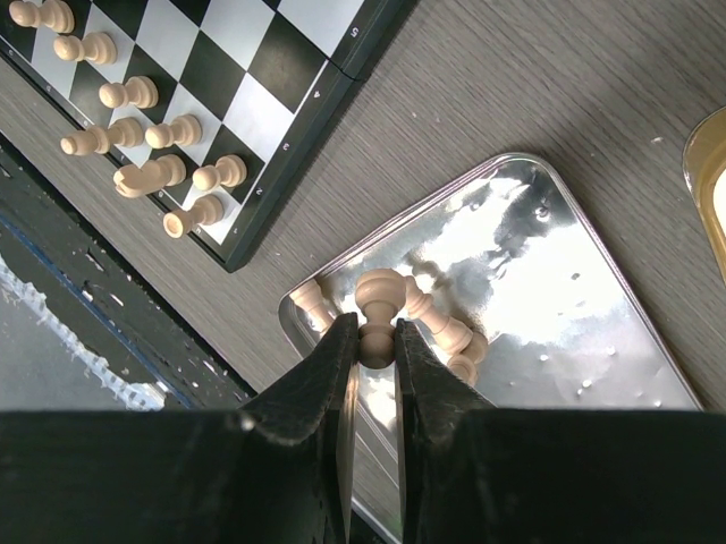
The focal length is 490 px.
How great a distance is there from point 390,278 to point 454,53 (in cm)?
12.2

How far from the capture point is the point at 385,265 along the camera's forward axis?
26.6 centimetres

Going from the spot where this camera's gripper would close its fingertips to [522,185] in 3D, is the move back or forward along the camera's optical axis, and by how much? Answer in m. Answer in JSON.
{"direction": "forward", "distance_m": 0.069}

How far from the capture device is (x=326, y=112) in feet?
0.764

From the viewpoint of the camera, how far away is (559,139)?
206 mm

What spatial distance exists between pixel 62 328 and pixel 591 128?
1.433 feet

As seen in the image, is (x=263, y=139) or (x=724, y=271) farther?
(x=263, y=139)

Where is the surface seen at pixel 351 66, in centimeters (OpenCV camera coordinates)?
(-0.5, -9.1, 21.8)

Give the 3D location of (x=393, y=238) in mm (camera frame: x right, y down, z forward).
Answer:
(16, -18, 258)

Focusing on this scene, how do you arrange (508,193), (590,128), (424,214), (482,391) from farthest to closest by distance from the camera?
(482,391) > (424,214) > (508,193) > (590,128)

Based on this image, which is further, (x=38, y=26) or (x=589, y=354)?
(x=38, y=26)

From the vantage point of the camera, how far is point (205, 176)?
244 mm

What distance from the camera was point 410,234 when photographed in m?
0.252

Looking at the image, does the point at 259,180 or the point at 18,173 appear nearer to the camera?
the point at 259,180

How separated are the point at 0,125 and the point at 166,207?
0.560 ft

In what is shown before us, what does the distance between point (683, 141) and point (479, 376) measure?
150 mm

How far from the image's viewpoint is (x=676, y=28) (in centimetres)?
17.4

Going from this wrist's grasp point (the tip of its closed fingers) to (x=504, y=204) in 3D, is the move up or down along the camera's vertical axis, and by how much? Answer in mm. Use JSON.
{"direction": "up", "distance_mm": 49}

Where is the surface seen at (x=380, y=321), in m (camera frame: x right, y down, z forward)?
(0.005, 0.014, 0.137)

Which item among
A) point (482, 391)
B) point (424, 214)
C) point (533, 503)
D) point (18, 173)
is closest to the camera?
point (533, 503)

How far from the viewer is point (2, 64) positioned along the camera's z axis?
338 millimetres

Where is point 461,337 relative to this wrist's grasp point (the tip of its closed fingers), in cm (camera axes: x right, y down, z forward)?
(4.5, 1.5, 9.5)

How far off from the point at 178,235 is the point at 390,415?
0.166m

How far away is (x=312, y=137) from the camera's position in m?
0.242

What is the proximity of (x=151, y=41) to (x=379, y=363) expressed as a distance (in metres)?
0.222

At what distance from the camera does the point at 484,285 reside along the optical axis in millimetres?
245

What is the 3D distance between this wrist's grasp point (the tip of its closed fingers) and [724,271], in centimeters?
11.7
